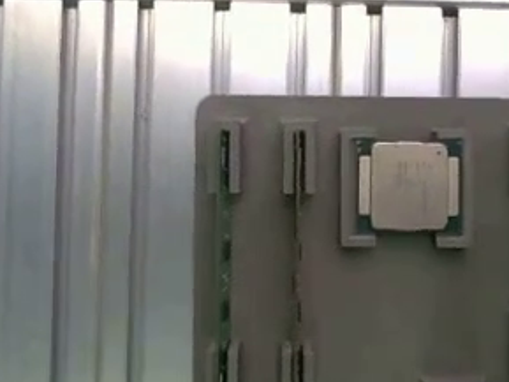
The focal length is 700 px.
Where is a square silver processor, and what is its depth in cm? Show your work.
Pixel: (409, 173)
Edge pixels: (361, 187), (451, 187)
Size in pixels = 451 - 361 = 90 px
True size ≈ 4.4 cm
Depth = focal length * true size / size in pixels = 700 * 4.4 / 90 = 34.2 cm
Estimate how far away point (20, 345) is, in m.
0.358
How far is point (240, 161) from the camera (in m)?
0.331
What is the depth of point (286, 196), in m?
0.352
